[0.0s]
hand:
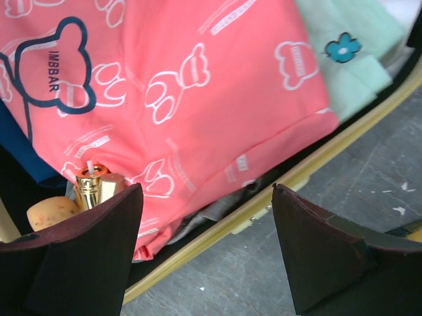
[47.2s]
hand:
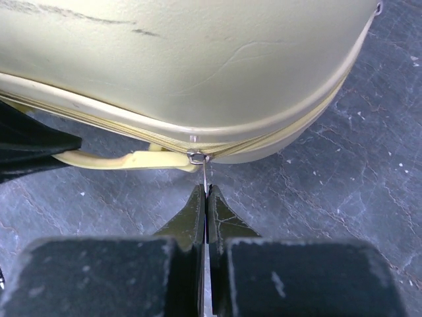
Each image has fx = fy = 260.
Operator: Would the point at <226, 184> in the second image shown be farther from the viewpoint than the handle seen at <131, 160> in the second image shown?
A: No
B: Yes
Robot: B
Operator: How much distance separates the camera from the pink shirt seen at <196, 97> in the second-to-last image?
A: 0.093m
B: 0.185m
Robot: B
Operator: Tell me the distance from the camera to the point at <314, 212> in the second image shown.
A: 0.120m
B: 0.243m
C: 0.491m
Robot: B
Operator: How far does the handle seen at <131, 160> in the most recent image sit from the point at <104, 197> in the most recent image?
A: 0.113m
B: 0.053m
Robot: A
